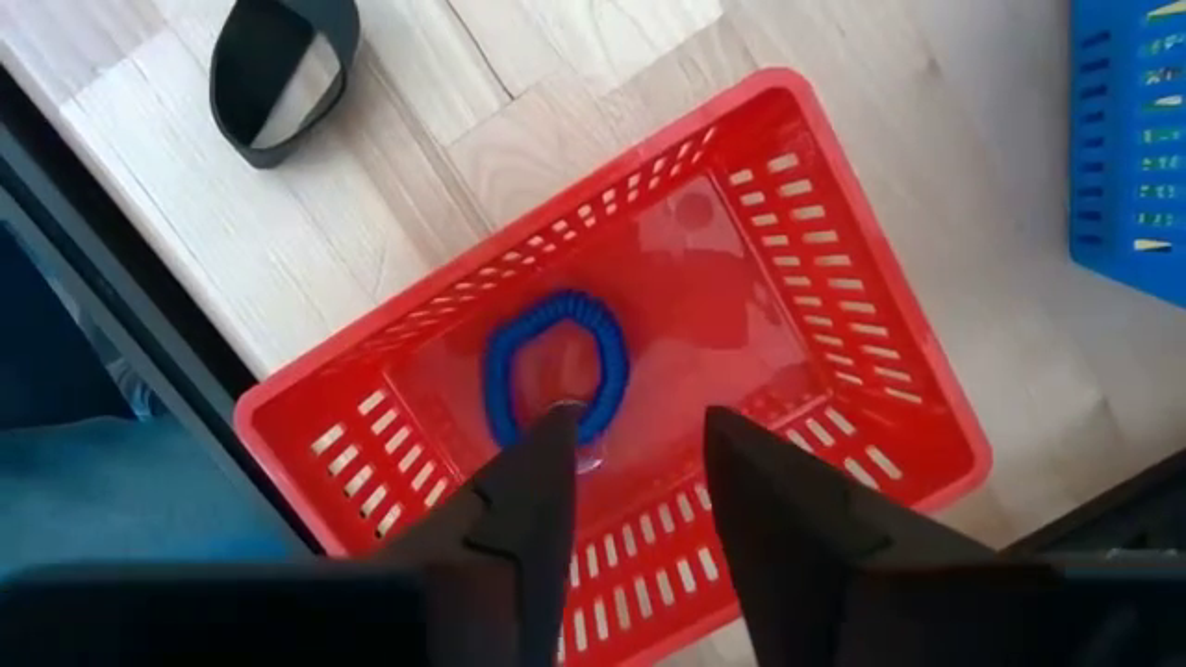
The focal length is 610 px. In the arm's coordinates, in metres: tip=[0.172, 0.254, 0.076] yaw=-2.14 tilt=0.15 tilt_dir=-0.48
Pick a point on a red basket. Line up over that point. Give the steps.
Red basket: pixel (844, 299)
Spot straight below the gripper: (627, 336)
Gap right in the image ~ 0.056 m
Gap up in the image ~ 0.016 m
Image right, in the arm's axes = (cos(yaw), sin(yaw)) = (cos(-2.14), sin(-2.14)) = (-0.539, -0.842)
Image up, in the arm's axes = (-sin(yaw), cos(yaw)) = (0.842, -0.539)
Move = gap right * image right + gap up * image up = 0.056 * (-0.539, -0.842) + 0.016 * (0.842, -0.539) = (-0.017, -0.056) m
Goal = tip + move = (0.172, 0.254) + (-0.017, -0.056) = (0.155, 0.198) m
Length of the move = sqrt((-0.017)**2 + (-0.056)**2) = 0.059 m
Lined up before the move (within 0.02 m)? 0.059 >= 0.02, so no
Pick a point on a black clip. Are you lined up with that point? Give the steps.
Black clip: pixel (280, 76)
Spot straight below the gripper: (627, 336)
Gap right in the image ~ -0.104 m
Gap up in the image ~ 0.077 m
Image right, in the arm's axes = (cos(yaw), sin(yaw)) = (cos(-2.14), sin(-2.14)) = (-0.539, -0.842)
Image up, in the arm's axes = (-sin(yaw), cos(yaw)) = (0.842, -0.539)
Move = gap right * image right + gap up * image up = -0.104 * (-0.539, -0.842) + 0.077 * (0.842, -0.539) = (0.121, 0.046) m
Goal = tip + move = (0.172, 0.254) + (0.121, 0.046) = (0.293, 0.300) m
Length of the move = sqrt(0.121**2 + 0.046**2) = 0.129 m
Lined up (within 0.02 m)? 0.129 >= 0.02, so no
